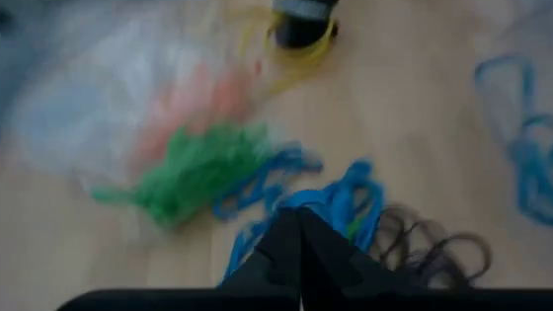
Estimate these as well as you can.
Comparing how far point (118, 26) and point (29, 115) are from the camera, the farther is point (118, 26).
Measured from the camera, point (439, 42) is 32.3 cm away.
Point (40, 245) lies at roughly 22.5 cm from the camera.
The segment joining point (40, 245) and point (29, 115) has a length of 14.9 cm.
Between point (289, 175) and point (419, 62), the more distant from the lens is point (419, 62).
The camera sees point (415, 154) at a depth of 24.8 cm.
